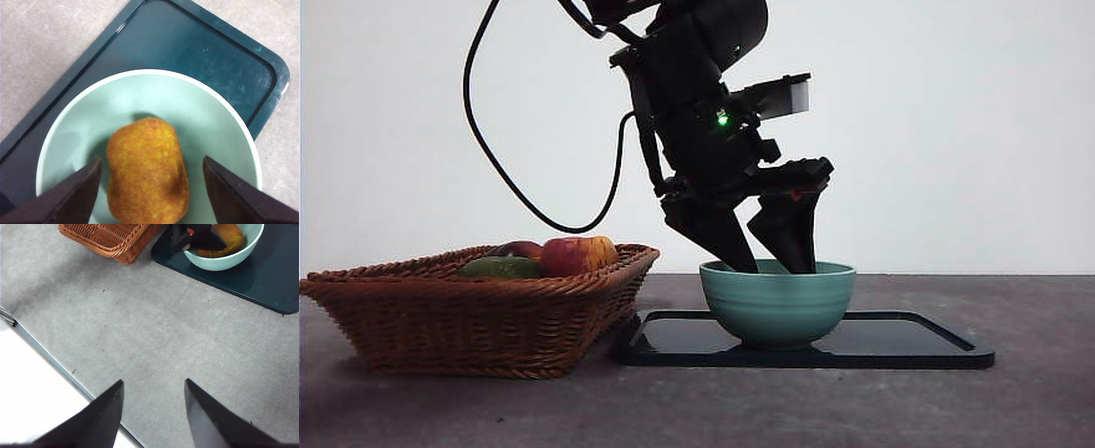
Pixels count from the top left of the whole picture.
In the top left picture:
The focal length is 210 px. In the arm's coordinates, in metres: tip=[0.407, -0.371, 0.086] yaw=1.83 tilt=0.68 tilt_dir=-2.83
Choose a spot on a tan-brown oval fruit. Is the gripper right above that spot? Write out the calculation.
Tan-brown oval fruit: pixel (147, 170)
Going straight down, the gripper lands at: (155, 164)
Error right in the image ≈ -0.005 m
Error up in the image ≈ -0.003 m
Image right, in the arm's axes = (cos(yaw), sin(yaw)) = (cos(1.83), sin(1.83)) = (-0.256, 0.967)
Image up, in the arm's axes = (-sin(yaw), cos(yaw)) = (-0.967, -0.256)
Move = error right × image right + error up × image up = -0.005 × (-0.256, 0.967) + (-0.003) × (-0.967, -0.256) = (0.004, -0.004) m
Target = tip + move = (0.407, -0.371) + (0.004, -0.004) = (0.411, -0.375) m
Length of the move = √(0.004² + (-0.004)²) = 0.006 m
Lined up (within 0.02 m)? 0.006 < 0.02, so yes
